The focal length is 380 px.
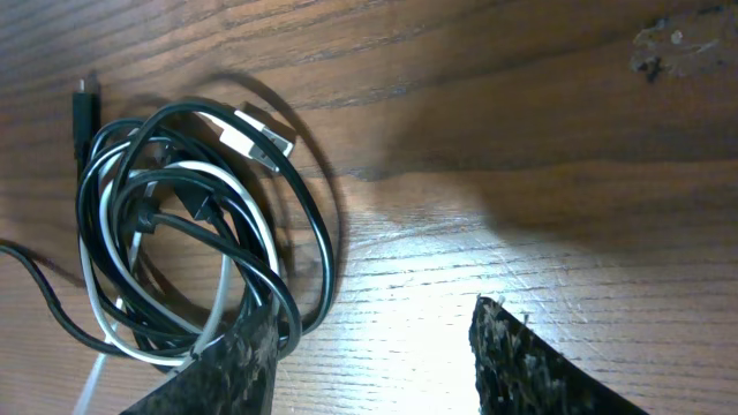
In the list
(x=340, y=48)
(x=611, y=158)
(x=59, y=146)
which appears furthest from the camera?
(x=59, y=146)

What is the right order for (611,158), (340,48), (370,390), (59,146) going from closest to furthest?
1. (611,158)
2. (340,48)
3. (370,390)
4. (59,146)

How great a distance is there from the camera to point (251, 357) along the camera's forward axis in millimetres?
86

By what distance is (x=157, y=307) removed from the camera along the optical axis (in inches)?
6.82

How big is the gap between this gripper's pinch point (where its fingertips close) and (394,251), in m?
0.04

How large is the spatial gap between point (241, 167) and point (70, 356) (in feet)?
0.58

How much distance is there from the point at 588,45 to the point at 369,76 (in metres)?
0.06

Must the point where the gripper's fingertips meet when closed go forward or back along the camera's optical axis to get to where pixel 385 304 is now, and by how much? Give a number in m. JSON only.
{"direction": "forward", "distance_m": 0.044}

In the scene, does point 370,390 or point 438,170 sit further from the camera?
point 370,390

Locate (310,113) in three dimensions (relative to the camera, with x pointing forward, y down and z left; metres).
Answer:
(0.135, -0.033, 0.020)

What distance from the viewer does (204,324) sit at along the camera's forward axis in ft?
0.57

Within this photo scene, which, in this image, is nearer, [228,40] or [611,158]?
[611,158]

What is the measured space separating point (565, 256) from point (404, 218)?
5.2 cm

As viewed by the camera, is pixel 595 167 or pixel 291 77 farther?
pixel 291 77

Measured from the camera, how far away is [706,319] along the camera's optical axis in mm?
104

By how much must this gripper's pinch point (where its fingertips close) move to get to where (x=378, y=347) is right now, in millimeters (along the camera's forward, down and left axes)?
(49, 20, -5)

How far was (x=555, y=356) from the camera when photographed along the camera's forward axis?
0.07 m

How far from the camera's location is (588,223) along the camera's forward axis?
11.0 centimetres

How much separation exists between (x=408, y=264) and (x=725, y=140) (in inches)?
3.69

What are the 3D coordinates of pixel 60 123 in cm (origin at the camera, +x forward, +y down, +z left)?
(18.3, -4.0, 15.1)

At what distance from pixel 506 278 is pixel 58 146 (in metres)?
0.22

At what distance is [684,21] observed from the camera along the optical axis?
0.09 m

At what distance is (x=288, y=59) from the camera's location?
0.13 m

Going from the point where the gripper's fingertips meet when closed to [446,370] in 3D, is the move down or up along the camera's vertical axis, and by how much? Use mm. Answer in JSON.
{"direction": "down", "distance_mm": 25}

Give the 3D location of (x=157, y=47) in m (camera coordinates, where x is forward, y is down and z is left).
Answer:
(0.153, -0.065, 0.086)

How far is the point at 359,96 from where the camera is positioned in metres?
0.13

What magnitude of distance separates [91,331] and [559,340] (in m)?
0.23
